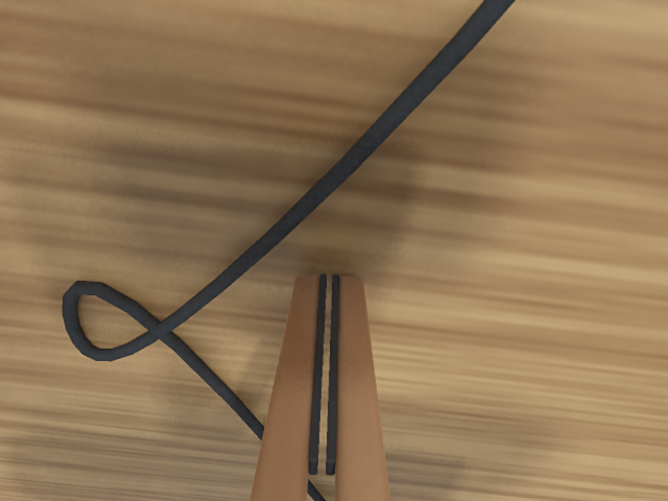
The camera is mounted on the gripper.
What is the depth value of the spot at (618, 339) (cm)?
10.0
What's the depth of the spot at (179, 214) in this frame (cm)?
8.4
How far back from the lens is the spot at (540, 289) (cm)?
9.2
Give the depth of the spot at (601, 137) relative to the camera. In cm, please.
7.1
Which object lies further away from the lens, the spot at (657, 87) or the spot at (412, 472)?
spot at (412, 472)
What distance is the spot at (29, 323) from the camera at (cm)?
10.7
